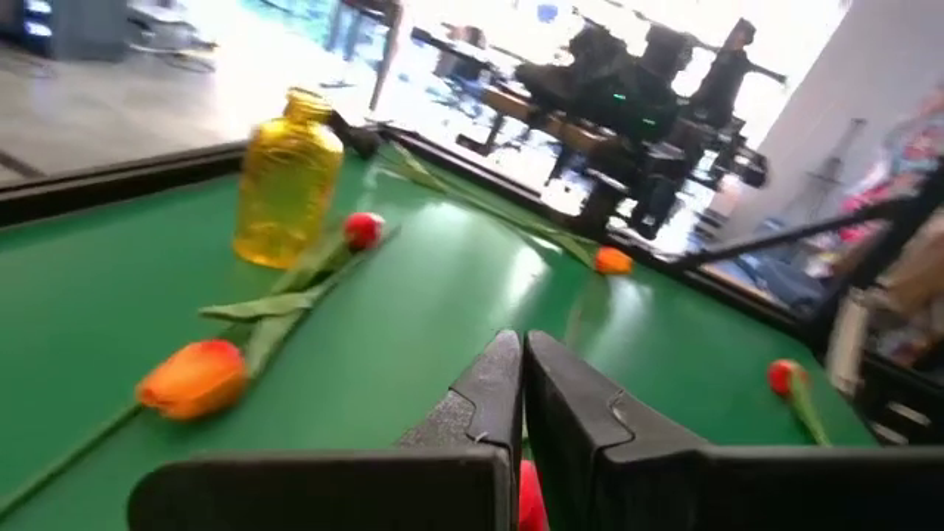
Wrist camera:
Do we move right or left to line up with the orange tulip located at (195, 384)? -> Left, I think.
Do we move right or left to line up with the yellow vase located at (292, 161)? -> Left, I think.
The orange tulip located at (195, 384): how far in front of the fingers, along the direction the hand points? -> The orange tulip located at (195, 384): 9.6 cm.
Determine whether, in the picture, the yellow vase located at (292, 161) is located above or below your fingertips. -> In the picture, the yellow vase located at (292, 161) is above the fingertips.
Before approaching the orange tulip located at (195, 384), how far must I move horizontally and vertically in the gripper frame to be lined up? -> It's 14.4 cm left and 7.2 cm down.
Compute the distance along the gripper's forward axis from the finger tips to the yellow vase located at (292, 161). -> Roughly 24.5 cm.
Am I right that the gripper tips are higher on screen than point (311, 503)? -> Yes.
